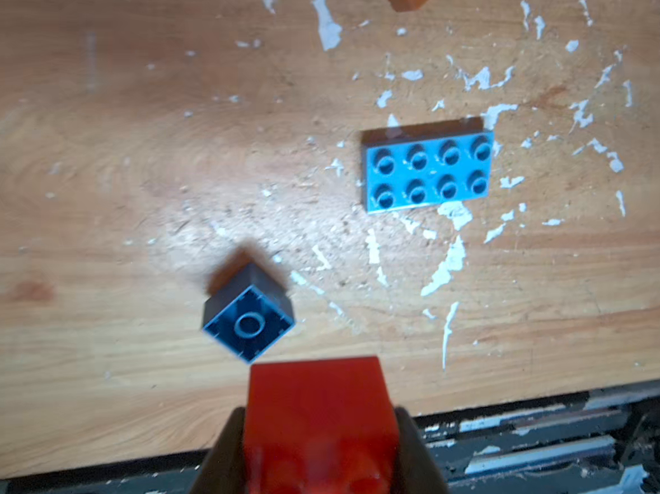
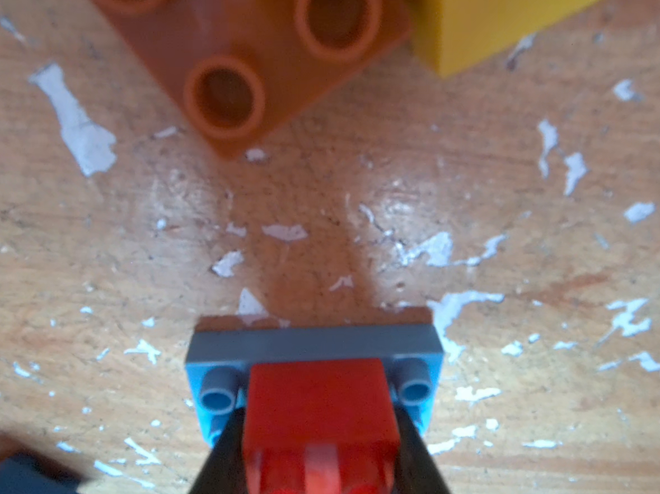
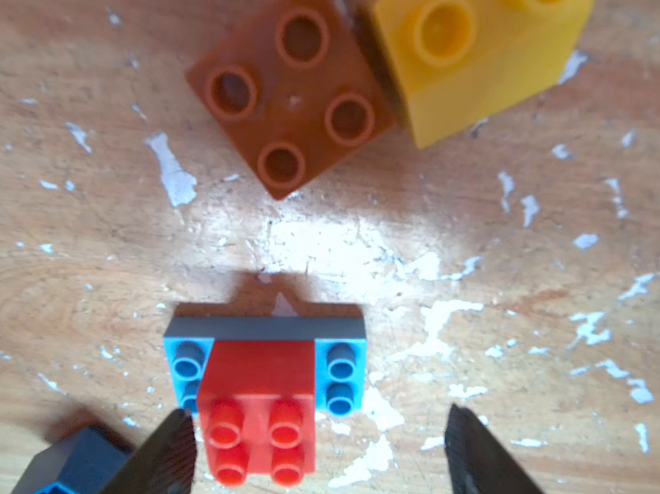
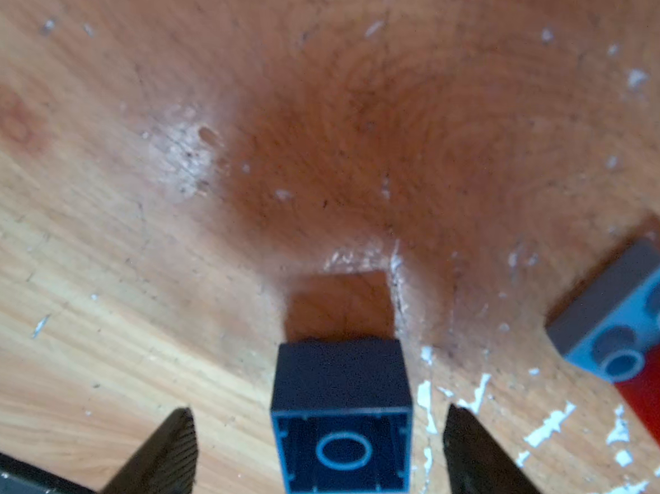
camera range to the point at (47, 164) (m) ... 0.079
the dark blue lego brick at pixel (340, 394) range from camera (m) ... 0.089
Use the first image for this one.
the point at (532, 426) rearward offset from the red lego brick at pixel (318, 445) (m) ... 0.237
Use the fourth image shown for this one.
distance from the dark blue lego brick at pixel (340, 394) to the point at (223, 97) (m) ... 0.066
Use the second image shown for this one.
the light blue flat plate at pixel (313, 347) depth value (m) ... 0.095
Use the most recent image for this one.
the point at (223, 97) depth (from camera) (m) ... 0.072
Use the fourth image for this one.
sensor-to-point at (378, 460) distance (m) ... 0.100
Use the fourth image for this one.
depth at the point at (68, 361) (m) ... 0.109
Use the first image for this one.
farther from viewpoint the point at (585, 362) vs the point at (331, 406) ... point at (585, 362)
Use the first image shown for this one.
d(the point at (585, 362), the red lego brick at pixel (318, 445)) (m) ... 0.284
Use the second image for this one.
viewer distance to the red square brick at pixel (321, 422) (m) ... 0.081
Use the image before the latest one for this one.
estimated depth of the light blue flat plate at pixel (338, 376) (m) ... 0.121
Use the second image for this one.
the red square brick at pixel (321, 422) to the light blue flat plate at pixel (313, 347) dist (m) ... 0.018
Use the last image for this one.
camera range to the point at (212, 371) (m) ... 0.112
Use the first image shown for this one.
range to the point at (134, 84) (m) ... 0.143
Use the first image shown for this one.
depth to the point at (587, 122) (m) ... 0.199
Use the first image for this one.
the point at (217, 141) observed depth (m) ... 0.160
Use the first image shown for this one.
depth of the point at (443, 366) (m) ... 0.258
